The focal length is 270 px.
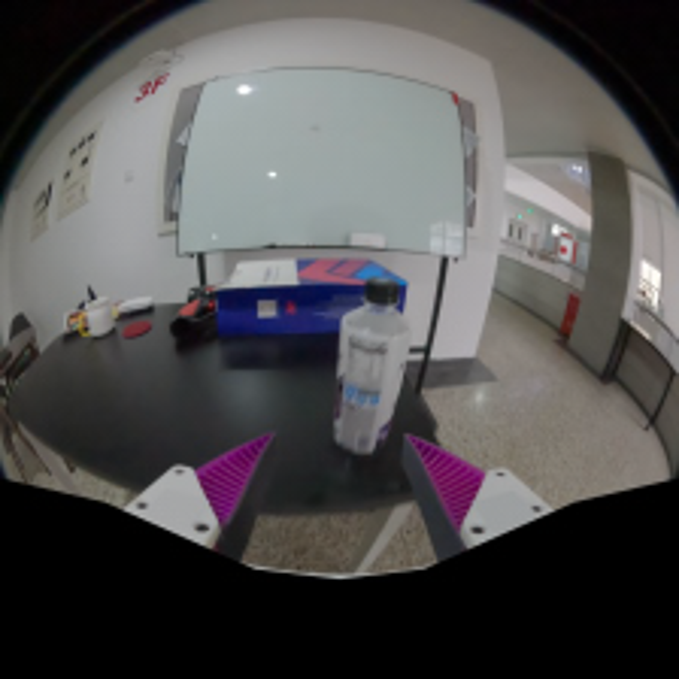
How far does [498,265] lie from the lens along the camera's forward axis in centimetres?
444.3

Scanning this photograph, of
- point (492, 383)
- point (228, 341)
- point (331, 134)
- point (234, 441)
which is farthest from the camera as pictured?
point (492, 383)

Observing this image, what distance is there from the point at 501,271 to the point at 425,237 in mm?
4450

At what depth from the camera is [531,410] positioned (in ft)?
4.824

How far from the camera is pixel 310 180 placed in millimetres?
871

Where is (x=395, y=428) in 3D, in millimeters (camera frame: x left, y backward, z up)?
(-72, -325, -117)

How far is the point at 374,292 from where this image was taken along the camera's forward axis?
22.3 cm

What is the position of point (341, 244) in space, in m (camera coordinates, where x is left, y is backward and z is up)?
(-0.004, -0.973, 0.362)

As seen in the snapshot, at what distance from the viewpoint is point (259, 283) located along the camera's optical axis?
1.926ft

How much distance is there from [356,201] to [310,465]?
938 mm

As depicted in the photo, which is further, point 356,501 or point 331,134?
point 331,134

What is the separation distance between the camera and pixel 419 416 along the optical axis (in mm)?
347

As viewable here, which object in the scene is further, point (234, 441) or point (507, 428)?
point (507, 428)

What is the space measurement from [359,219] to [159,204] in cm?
117.0

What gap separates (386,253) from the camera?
141.3cm

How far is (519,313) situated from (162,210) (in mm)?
4519

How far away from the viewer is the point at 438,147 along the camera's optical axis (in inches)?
34.04

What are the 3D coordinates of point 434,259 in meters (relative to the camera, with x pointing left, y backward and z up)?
(-0.567, -1.466, 0.475)

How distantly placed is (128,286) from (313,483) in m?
1.774

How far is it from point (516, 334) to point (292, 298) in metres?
3.077

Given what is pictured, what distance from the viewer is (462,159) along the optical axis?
2.932 ft

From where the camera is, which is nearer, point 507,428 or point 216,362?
point 216,362

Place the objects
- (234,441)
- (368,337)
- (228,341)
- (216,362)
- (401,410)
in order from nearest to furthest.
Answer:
(368,337), (234,441), (401,410), (216,362), (228,341)
